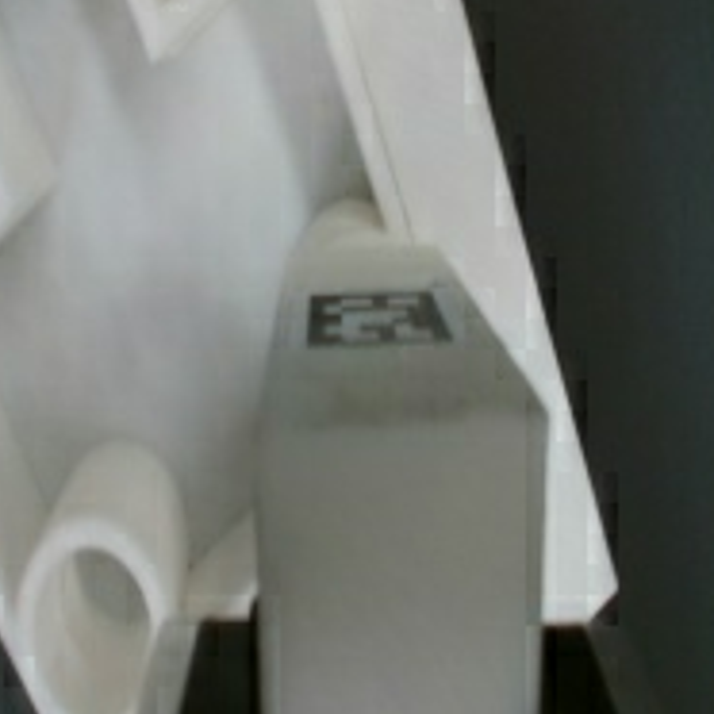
Say whether the surface at (458, 17) sits closer to the lens than the surface at (82, 600) does. (Y/N)
=> Y.
Camera-to-surface at (140, 650) range? Measure in m.
=> The depth is 0.15 m.
distance from camera to the surface at (416, 1)? Measure in m.
=> Close to 0.12 m.
I need to know which of the surface at (412, 9) and the surface at (44, 623) is farther from the camera.
=> That's the surface at (44, 623).
Camera distance of the surface at (658, 220)? Measure in m.
=> 0.16 m from the camera.
